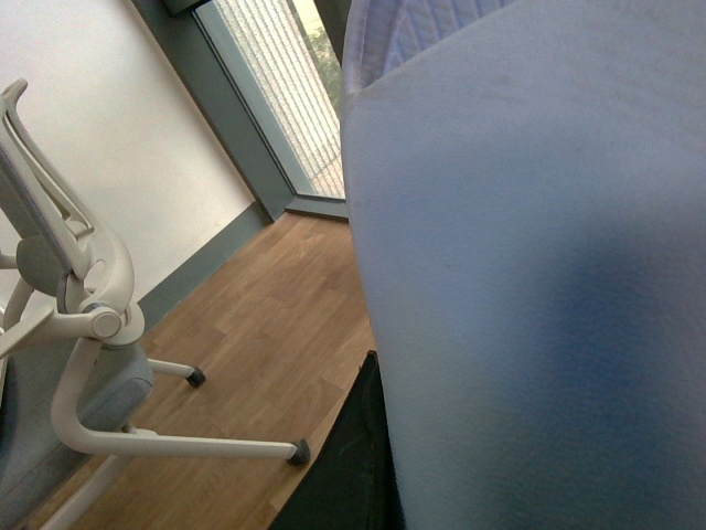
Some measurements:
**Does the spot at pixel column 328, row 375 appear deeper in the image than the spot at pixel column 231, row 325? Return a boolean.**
false

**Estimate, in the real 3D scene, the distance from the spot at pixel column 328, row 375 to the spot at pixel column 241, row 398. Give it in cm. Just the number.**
23

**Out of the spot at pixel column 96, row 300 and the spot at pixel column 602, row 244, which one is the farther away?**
spot at pixel column 96, row 300

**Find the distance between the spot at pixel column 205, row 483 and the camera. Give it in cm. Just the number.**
92

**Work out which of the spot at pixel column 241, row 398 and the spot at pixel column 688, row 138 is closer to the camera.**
spot at pixel column 688, row 138

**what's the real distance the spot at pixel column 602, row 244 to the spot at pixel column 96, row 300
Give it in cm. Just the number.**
61

